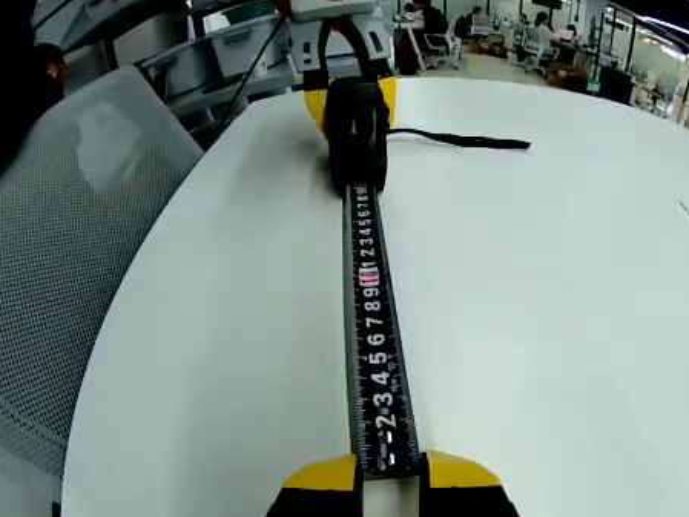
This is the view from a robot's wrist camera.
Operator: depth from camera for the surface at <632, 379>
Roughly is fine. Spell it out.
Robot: One hundred ten millimetres.
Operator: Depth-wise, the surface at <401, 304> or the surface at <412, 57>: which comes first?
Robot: The surface at <401, 304>.
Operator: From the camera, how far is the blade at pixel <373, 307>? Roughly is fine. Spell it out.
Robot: One hundred fifty-nine millimetres.
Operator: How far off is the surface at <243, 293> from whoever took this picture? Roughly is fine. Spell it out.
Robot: One hundred ninety-six millimetres.
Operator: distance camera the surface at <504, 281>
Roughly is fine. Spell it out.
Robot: One hundred seventy-two millimetres.
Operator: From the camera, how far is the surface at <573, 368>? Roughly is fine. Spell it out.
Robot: One hundred twenty-five millimetres.
